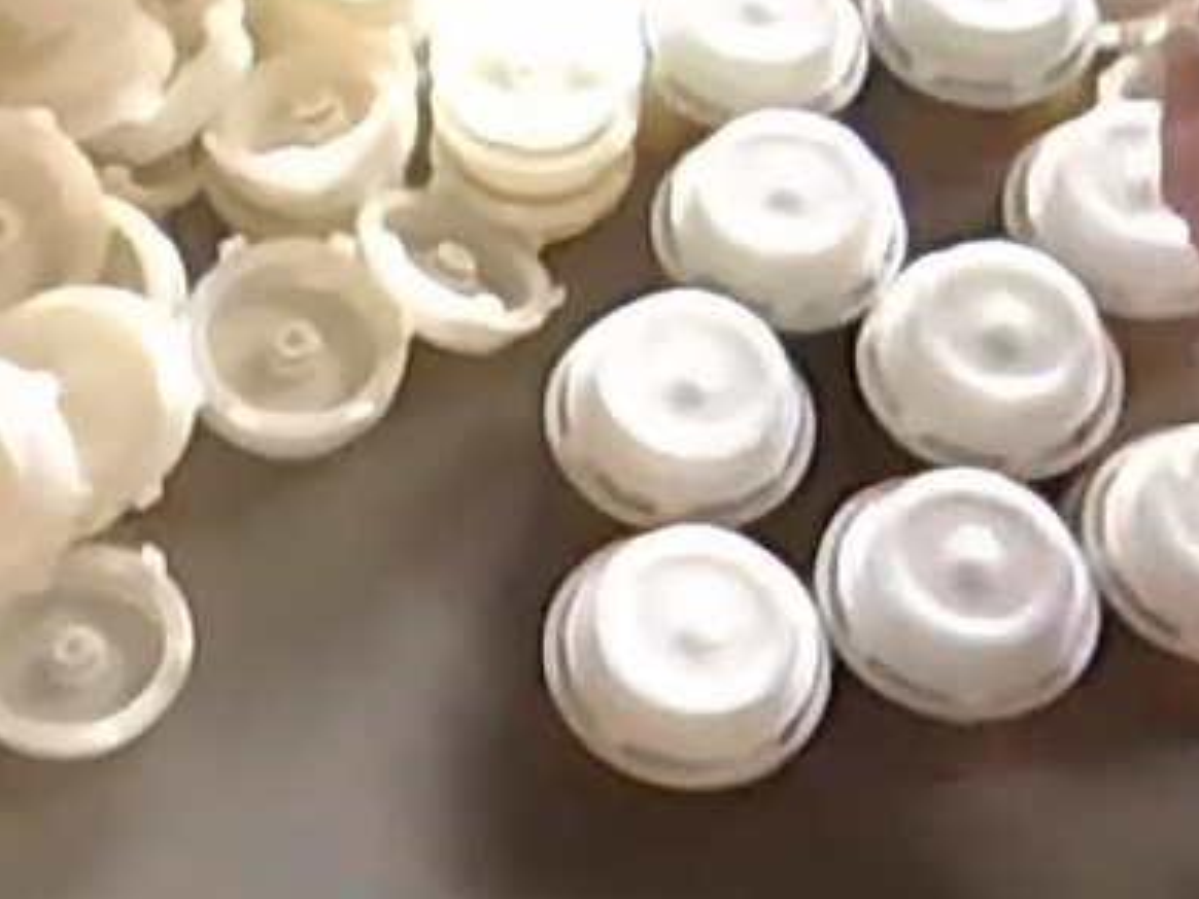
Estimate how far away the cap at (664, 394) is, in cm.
51.8
